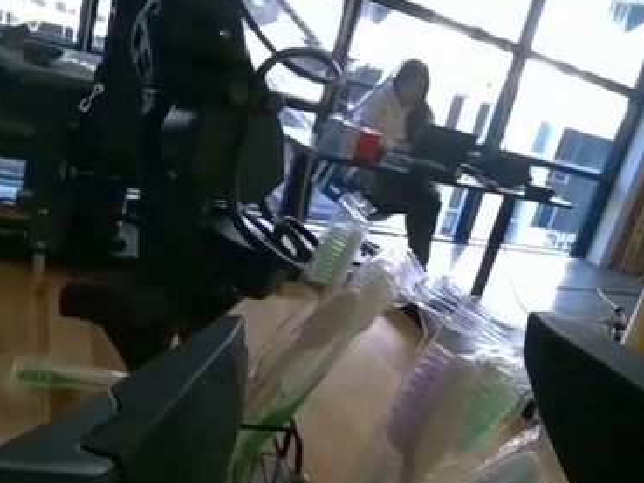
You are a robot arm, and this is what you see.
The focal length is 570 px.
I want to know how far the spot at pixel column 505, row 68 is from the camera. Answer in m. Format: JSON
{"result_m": 4.07}

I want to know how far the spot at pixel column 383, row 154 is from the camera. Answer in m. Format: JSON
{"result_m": 2.47}

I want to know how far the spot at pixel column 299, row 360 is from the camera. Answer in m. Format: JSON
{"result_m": 0.24}

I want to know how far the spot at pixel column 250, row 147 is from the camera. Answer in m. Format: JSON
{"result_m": 0.34}

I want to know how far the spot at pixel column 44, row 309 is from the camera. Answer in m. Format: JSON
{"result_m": 0.50}

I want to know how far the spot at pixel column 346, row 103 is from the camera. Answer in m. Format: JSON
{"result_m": 3.72}

